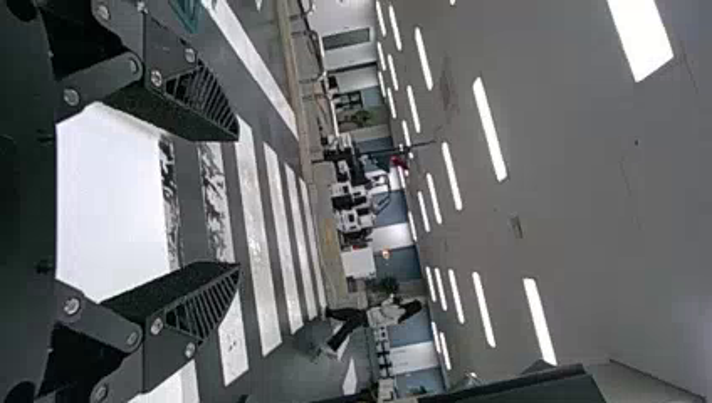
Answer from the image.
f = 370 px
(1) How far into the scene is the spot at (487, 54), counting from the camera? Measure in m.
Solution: About 4.21 m
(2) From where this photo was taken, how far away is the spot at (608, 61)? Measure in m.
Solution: About 2.28 m
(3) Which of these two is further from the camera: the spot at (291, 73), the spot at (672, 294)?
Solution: The spot at (291, 73)
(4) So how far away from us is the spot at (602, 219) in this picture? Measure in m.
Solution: About 2.63 m
